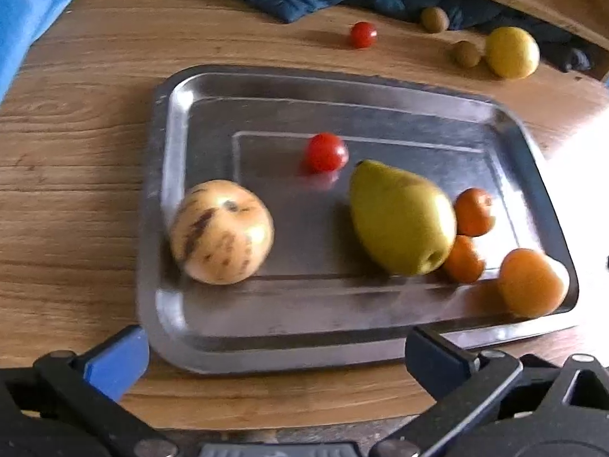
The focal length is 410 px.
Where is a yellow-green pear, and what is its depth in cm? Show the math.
Location: (404, 219)
Edge pixels: (383, 267), (414, 174)
Apparent size = sqrt((414 - 383)^2 + (267 - 174)^2) = 98 px
True size ≈ 5.3 cm
Depth = focal length * true size / apparent size = 410 * 5.3 / 98 = 22.2 cm
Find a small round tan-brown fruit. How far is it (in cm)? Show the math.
Location: (222, 229)
Edge pixels: (198, 280), (244, 188)
Apparent size = sqrt((244 - 198)^2 + (280 - 188)^2) = 103 px
True size ≈ 5.0 cm
Depth = focal length * true size / apparent size = 410 * 5.0 / 103 = 19.9 cm
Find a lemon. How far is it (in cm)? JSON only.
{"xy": [510, 50], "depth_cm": 32.3}
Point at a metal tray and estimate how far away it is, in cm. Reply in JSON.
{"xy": [317, 305], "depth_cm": 21.8}
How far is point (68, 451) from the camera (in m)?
0.06
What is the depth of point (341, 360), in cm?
19.4
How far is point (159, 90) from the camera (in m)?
0.25
